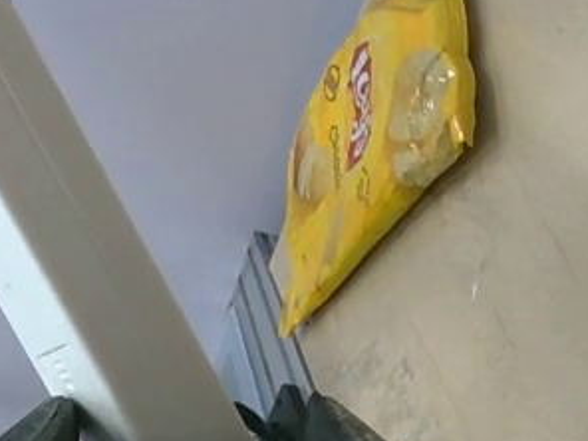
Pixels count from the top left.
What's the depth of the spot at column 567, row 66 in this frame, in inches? approx. 13.9 in
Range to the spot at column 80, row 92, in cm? approx. 61.6 cm
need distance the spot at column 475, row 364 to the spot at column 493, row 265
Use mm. approx. 46 mm
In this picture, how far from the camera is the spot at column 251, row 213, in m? approx. 0.702 m
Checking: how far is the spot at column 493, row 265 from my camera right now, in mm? approx. 366 mm
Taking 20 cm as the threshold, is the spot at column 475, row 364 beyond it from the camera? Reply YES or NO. YES
